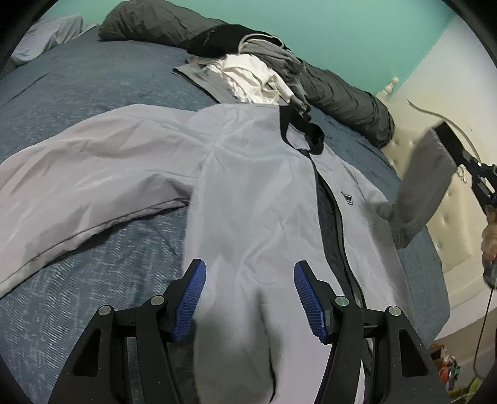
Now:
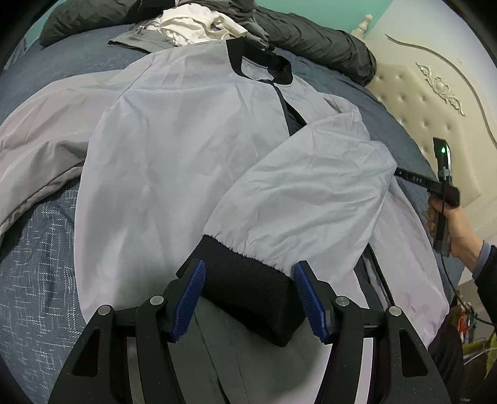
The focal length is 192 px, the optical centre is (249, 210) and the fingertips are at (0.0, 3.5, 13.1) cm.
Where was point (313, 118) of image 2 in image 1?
[336, 189]
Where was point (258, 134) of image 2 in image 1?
[301, 205]
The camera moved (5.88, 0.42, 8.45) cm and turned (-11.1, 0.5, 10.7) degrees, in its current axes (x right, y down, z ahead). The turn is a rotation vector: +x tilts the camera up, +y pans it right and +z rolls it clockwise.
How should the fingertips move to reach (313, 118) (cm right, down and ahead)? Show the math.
Match in image 1: (336, 189)
Lens distortion: too large to triangulate
Depth by eye ≈ 28.4 cm
Right of the camera ≈ 10.9 cm
Down from the camera ≈ -15.6 cm
From the fingertips = (right, down, depth) - fingertips = (10.9, -15.6, 28.4) - (0.0, 3.5, 13.1) = (10.9, -19.1, 15.3) cm
If I closed now, would that point be between the fingertips? no
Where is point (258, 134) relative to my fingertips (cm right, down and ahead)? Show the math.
Match in image 1: (301, 205)
Lens distortion: small
Corrected for the turn = (301, 205) rotated by (11.1, -0.5, -10.7) degrees = (295, 158)
Parallax in x = 295 - 258 = 37 px
Pixels from centre = 295 - 249 = 46 px
Depth = (focal length · move right - pixels from centre · move ahead) / parallax = (192 · 5.88 - 46 · 8.45) / 37 = (1128.96 - 388.7) / 37 = 740.26 / 37 = 20.0 cm
Right of the camera ≈ 1.0 cm
Down from the camera ≈ -8.4 cm
From the fingertips = (right, down, depth) - fingertips = (1.0, -8.4, 20.0) - (0.0, 3.5, 13.1) = (1.0, -11.9, 6.9) cm
If I closed now, would that point be between the fingertips? no
